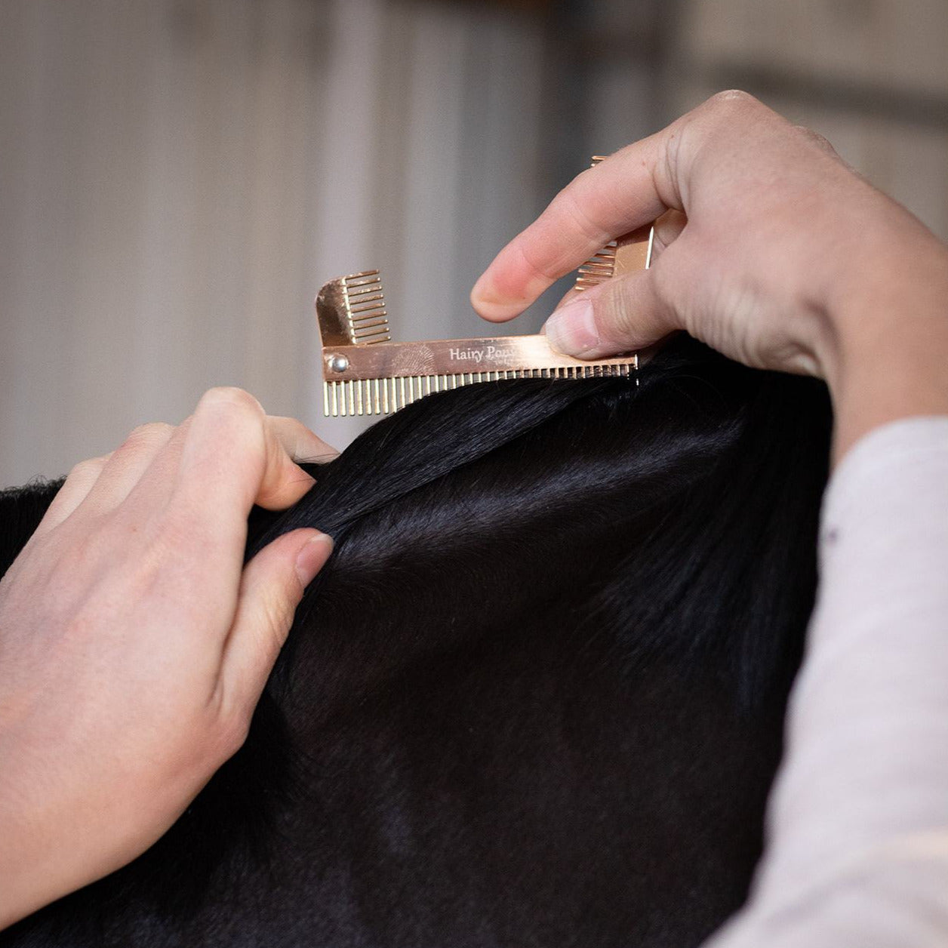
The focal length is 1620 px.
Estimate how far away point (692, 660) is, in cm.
44.1
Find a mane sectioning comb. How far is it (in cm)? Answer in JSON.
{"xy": [444, 361], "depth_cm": 51.1}
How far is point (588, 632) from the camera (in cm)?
45.1
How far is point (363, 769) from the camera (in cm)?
45.2
